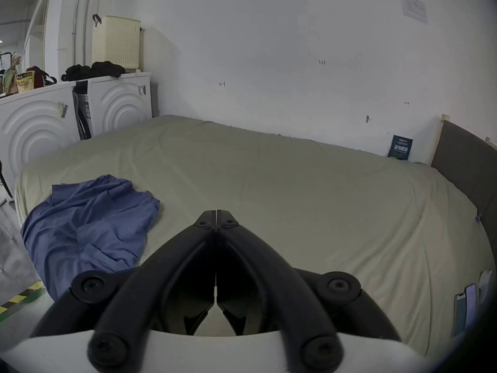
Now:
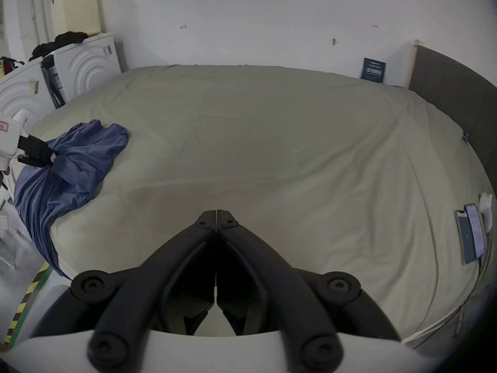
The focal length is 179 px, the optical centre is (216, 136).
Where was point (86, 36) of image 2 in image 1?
[123, 71]
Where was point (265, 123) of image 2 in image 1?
[304, 221]
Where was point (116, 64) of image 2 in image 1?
[149, 106]
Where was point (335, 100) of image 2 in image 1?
[367, 191]
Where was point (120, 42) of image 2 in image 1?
[155, 84]
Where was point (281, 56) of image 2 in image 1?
[315, 129]
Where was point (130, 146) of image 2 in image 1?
[166, 226]
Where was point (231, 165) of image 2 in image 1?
hidden
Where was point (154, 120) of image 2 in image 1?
[192, 199]
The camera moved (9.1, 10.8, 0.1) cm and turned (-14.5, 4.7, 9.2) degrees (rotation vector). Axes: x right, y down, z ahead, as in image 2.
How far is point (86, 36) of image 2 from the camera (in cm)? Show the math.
In image 1: (123, 71)
Lens distortion: too large to triangulate
Estimated depth ≈ 92.1 cm
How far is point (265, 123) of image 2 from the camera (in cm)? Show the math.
In image 1: (304, 221)
Lens distortion: too large to triangulate
Estimated depth ≈ 44.9 cm
